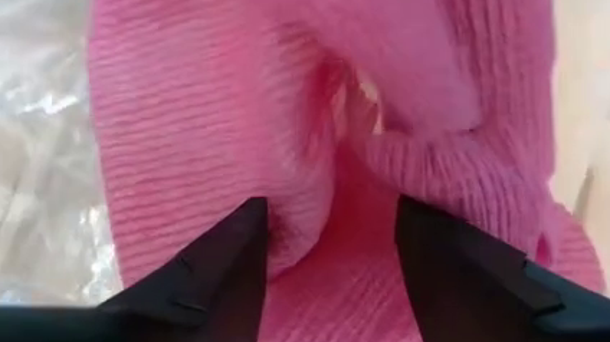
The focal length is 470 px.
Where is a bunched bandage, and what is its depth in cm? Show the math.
Position in the image: (288, 92)
Edge pixels: (97, 135), (553, 135)
Size in pixels = 553 - 97 = 456 px
True size ≈ 10.7 cm
Depth = focal length * true size / size in pixels = 470 * 10.7 / 456 = 11.0 cm
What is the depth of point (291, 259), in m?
0.107
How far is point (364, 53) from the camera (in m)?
0.101
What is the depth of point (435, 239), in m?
0.080
